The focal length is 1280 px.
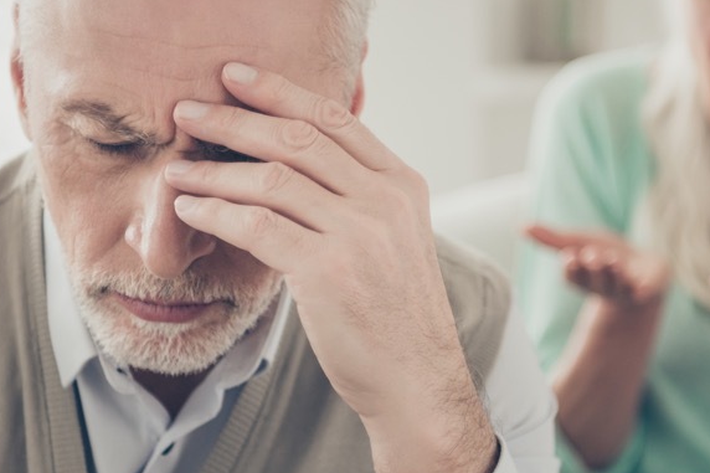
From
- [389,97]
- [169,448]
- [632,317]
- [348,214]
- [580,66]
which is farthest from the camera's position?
[389,97]

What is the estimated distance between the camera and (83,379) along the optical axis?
1.09 m

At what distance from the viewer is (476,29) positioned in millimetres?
2892

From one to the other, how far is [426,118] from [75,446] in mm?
1892

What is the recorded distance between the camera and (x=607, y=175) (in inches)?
67.9

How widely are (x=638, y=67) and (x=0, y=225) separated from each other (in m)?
1.01

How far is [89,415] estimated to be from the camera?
1085 mm

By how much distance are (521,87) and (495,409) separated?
2.05 m

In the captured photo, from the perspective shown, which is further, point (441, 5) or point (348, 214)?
point (441, 5)

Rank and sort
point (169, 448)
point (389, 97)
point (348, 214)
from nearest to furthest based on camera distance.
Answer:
point (348, 214) < point (169, 448) < point (389, 97)

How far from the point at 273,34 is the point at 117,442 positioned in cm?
38

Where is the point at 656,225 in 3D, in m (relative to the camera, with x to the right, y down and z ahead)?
(0.39, -0.01, 1.67)

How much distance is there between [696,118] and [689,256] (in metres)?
0.19

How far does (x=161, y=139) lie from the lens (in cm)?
94

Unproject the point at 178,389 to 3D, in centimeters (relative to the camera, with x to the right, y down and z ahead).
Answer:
(-16, 13, 113)

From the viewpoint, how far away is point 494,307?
115 centimetres

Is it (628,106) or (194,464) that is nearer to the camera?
(194,464)

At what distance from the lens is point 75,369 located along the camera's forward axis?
106 cm

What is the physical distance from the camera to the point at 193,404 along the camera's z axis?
1088 millimetres

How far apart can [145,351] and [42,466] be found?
0.44 ft

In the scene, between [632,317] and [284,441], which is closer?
[284,441]

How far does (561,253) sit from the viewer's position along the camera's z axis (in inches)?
55.2

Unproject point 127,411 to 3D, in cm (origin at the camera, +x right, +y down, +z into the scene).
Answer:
(-19, 15, 110)
